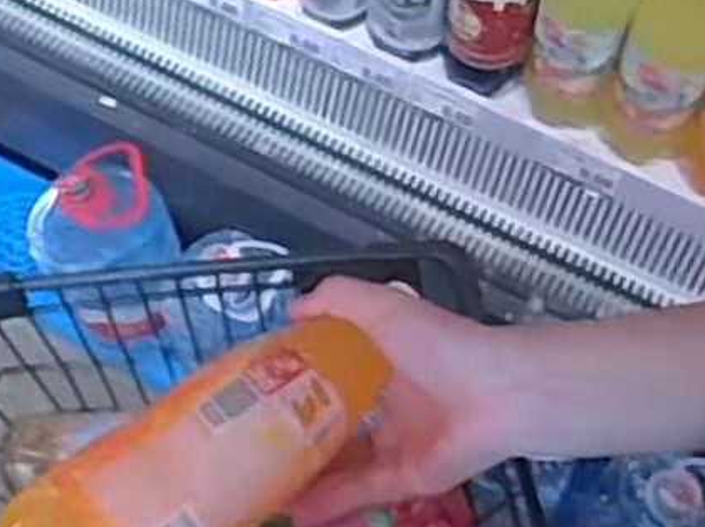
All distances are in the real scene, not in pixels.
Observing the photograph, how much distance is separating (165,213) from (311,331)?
0.841m

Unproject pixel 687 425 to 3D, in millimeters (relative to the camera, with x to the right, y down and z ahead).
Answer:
(134, 65, 465)

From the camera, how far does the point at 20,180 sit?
5.146 ft

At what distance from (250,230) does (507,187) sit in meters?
0.278

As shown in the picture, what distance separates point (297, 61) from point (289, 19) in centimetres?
4.5

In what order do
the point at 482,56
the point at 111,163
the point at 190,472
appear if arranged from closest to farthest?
the point at 190,472 → the point at 482,56 → the point at 111,163

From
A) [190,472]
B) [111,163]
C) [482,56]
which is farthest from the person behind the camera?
[111,163]

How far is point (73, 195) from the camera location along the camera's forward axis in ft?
3.971

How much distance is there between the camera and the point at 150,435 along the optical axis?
1.568 feet

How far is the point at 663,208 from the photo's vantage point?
1.134 m

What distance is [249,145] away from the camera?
48.64 inches

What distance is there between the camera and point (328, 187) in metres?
1.214

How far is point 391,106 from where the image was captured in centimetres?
124.0

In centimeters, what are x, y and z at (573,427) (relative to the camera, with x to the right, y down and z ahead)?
(8.9, 6.6, 47.1)

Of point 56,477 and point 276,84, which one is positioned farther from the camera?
point 276,84

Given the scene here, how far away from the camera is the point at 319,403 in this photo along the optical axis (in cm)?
49.0

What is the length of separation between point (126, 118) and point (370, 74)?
0.864ft

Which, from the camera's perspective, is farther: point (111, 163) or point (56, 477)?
point (111, 163)

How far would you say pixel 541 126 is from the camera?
3.805ft

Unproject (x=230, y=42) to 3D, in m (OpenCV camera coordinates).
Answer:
(-0.133, -0.242, 1.293)

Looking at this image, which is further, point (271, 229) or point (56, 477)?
point (271, 229)

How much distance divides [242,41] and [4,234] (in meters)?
0.486

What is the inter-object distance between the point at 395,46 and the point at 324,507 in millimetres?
769
